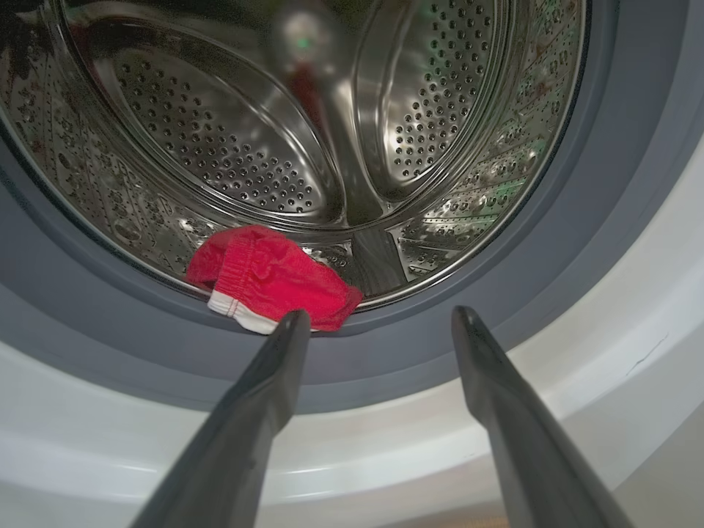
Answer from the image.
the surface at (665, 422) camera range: 24.4 cm
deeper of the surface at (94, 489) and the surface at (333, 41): the surface at (333, 41)
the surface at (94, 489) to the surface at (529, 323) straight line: 28.7 cm
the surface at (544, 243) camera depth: 20.8 cm
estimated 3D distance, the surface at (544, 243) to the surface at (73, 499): 33.3 cm
